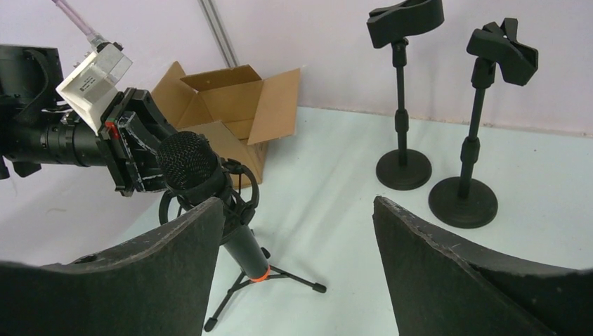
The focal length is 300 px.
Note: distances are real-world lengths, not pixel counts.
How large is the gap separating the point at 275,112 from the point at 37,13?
471 millimetres

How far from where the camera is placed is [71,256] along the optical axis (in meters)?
0.68

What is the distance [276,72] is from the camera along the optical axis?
0.90m

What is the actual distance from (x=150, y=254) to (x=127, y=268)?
0.01 m

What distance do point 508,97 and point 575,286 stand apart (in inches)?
28.39

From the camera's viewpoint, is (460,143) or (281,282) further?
(460,143)

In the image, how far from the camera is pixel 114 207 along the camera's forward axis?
74.6 cm

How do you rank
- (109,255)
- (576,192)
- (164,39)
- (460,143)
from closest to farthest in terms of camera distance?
(109,255)
(576,192)
(460,143)
(164,39)

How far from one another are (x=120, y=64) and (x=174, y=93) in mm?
525

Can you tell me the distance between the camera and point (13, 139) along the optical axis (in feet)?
0.97

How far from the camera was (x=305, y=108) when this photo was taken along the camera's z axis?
0.89 m

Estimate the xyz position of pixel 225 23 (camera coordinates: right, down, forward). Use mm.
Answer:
(-205, -416, 868)

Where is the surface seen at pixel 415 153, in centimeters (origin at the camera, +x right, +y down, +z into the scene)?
(25.0, -3.0, 63.0)

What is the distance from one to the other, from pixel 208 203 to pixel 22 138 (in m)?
0.29

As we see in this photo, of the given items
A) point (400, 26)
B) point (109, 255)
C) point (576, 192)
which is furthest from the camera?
point (576, 192)

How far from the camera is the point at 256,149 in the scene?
27.09 inches

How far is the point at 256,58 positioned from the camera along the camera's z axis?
2.961 feet

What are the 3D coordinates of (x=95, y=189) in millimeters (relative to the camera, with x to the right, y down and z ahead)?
(-466, 50, 698)

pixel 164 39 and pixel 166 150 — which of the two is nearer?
pixel 166 150

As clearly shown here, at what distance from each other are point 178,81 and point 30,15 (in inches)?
11.97

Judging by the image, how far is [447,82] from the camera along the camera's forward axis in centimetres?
66.5

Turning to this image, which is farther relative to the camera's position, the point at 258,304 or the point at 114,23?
the point at 114,23

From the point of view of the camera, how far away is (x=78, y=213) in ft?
2.22
